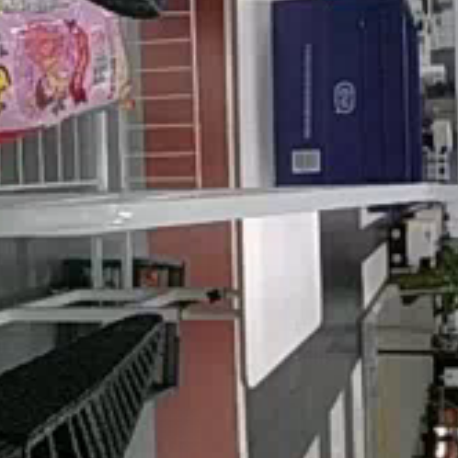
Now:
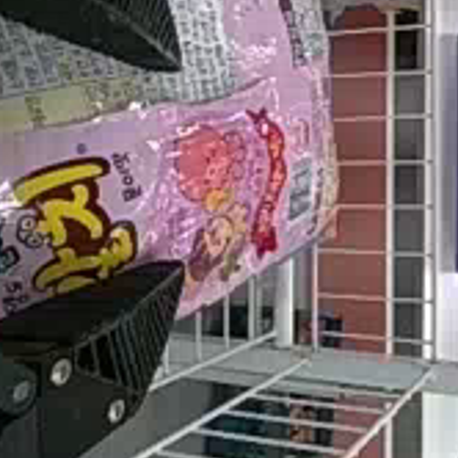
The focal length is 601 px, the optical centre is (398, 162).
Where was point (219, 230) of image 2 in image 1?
[50, 81]
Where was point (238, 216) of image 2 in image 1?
[61, 76]
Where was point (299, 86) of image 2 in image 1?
[96, 10]
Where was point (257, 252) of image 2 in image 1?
[75, 101]
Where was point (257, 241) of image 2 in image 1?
[75, 94]
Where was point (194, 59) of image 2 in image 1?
out of view
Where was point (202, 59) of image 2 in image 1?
out of view
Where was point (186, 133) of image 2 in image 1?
[30, 27]
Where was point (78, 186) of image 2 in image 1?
out of view
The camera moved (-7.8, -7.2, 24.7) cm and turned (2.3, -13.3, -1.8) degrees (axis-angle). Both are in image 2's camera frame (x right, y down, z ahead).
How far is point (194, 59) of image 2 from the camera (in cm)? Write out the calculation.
Same point in image 1: out of view, so can't triangulate
Depth ≈ 20.0 cm
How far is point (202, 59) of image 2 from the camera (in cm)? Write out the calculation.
Same point in image 1: out of view, so can't triangulate
Depth ≈ 20.3 cm
